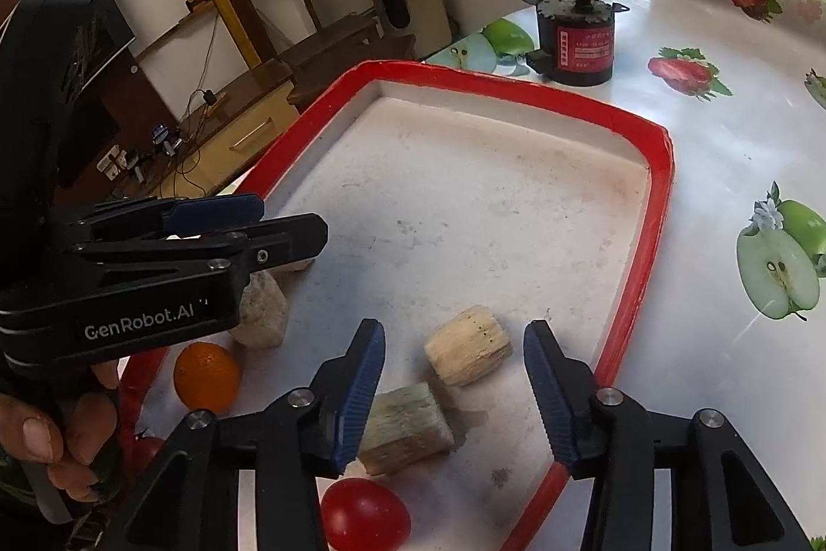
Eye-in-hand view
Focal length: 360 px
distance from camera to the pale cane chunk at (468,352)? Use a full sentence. The camera sees the pale cane chunk at (468,352) at a depth of 12.2 centimetres.
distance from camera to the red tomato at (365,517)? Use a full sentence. The camera sees the red tomato at (365,517) at a depth of 8.8 centimetres.
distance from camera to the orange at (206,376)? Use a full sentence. The camera sees the orange at (206,376) at a depth of 12.5 centimetres.
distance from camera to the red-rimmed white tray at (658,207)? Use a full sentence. The camera sees the red-rimmed white tray at (658,207) at a depth of 13.8 centimetres.
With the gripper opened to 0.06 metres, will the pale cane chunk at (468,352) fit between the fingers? Yes.
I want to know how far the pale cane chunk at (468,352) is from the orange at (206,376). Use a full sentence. The vector from the pale cane chunk at (468,352) to the orange at (206,376) has a length of 11.7 centimetres.
